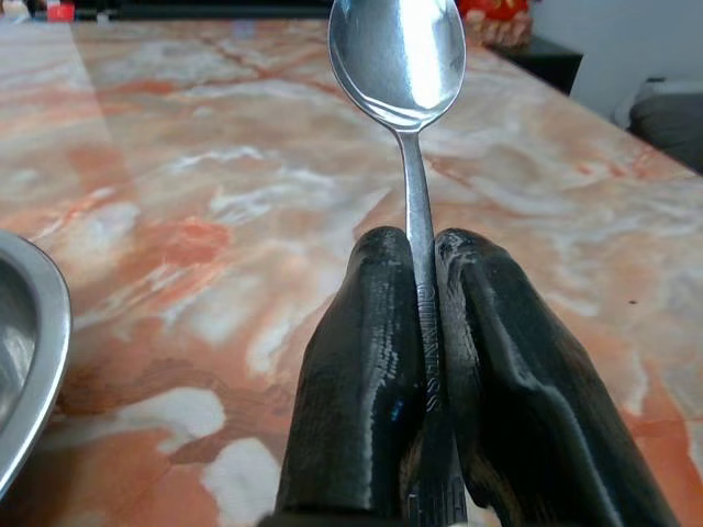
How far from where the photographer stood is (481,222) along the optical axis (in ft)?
0.871

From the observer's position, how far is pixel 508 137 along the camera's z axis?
0.371 meters

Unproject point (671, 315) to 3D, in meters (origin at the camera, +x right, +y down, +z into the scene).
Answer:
(0.153, 0.028, 0.207)

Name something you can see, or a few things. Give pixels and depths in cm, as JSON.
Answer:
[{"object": "steel spoon", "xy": [399, 49], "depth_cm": 12.6}]

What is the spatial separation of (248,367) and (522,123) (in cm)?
34.1

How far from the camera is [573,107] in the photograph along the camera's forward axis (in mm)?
438

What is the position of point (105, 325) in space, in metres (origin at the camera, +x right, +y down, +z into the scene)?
(-0.106, 0.030, 0.192)

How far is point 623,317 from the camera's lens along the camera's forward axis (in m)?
0.205

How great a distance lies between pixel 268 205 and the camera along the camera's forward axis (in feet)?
0.894

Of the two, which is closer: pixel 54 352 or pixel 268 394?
pixel 54 352

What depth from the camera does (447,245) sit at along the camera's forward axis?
0.283ft

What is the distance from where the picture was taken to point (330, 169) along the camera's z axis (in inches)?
12.29

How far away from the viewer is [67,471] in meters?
0.141

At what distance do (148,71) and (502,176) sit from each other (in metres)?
0.414

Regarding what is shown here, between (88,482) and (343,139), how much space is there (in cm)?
28.2

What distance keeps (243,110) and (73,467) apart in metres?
0.332

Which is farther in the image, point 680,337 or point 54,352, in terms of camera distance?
point 680,337
